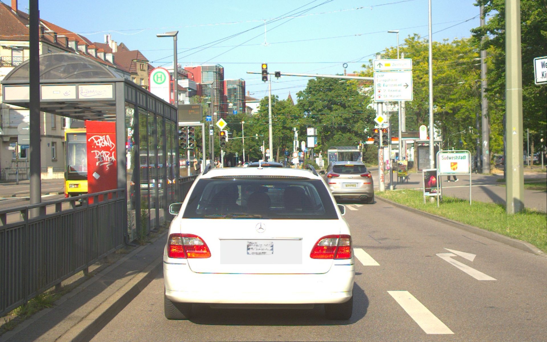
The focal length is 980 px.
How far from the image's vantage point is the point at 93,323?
8.53 m

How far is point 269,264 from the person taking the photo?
27.4 ft

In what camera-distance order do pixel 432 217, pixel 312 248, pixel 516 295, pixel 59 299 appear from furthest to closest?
pixel 432 217, pixel 516 295, pixel 59 299, pixel 312 248

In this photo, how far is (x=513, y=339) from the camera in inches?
339

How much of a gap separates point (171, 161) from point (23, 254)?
38.2 ft

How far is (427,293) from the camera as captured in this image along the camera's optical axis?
11810 millimetres

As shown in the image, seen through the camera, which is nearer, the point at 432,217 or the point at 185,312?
the point at 185,312

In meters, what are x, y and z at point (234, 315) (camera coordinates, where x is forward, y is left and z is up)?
(8.33, 0.32, -1.26)

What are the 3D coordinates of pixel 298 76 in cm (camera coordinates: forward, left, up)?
(4526, -124, 420)

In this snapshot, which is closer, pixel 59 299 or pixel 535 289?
pixel 59 299

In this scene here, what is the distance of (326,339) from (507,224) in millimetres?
14586

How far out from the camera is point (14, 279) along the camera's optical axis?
27.0ft

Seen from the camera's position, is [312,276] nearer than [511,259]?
Yes

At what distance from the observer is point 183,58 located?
80.8 feet

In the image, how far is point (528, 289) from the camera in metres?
12.2

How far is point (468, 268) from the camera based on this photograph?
571 inches

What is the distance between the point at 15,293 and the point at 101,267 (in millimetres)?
4410

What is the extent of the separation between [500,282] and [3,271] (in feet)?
23.3

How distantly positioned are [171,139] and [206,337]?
38.6 ft

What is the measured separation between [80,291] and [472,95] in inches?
2781

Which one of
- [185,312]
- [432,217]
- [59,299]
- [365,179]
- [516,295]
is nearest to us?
[185,312]

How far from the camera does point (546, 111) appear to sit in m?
40.4

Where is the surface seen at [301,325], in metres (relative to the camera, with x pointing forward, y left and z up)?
(9.16, -0.28, -1.47)
